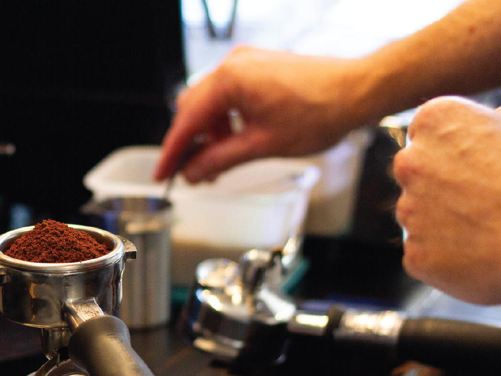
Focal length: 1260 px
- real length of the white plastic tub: 17 cm
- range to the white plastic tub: 95 cm
